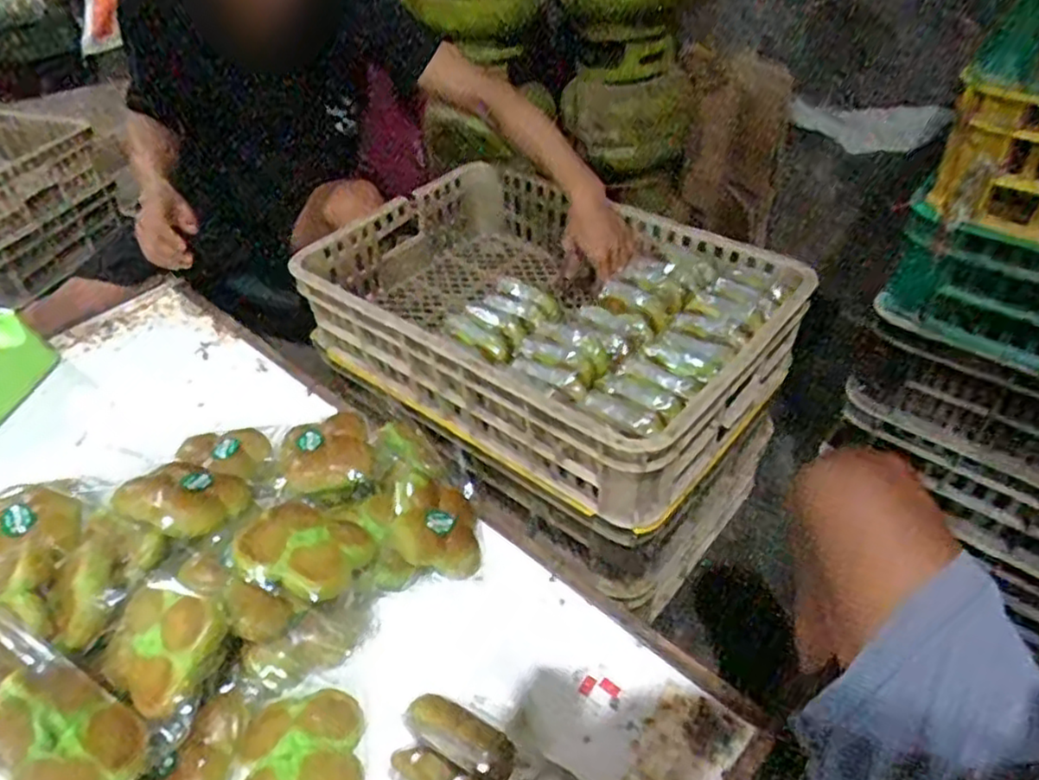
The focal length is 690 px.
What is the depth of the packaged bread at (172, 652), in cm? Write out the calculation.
Edge pixels: (203, 596), (142, 716)
Physical size ≈ 12.2 cm
Apparent size = √((203 − 142)² + (716 − 596)²) = 135 px
Depth = focal length × physical size ÷ apparent size = 690 × 12.2 ÷ 135 = 62.4 cm
